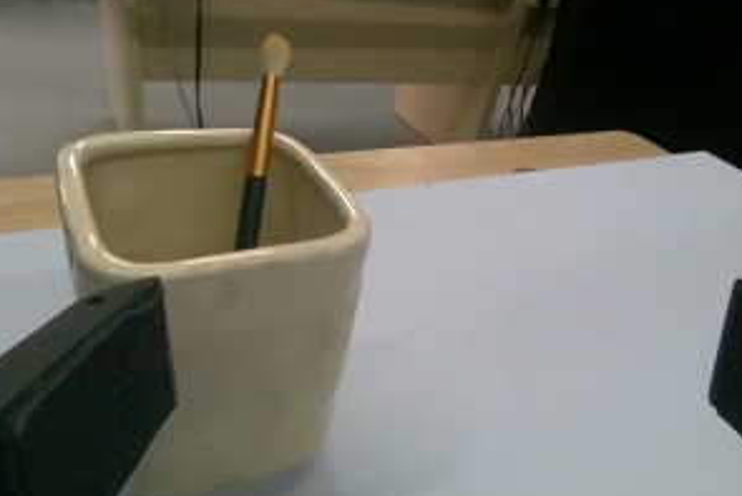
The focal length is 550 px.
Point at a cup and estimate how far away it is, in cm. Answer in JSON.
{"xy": [265, 300], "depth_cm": 14.9}
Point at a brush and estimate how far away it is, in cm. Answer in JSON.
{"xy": [275, 46], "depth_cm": 21.7}
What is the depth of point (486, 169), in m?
0.530
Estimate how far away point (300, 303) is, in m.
0.156
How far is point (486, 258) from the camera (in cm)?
37.1
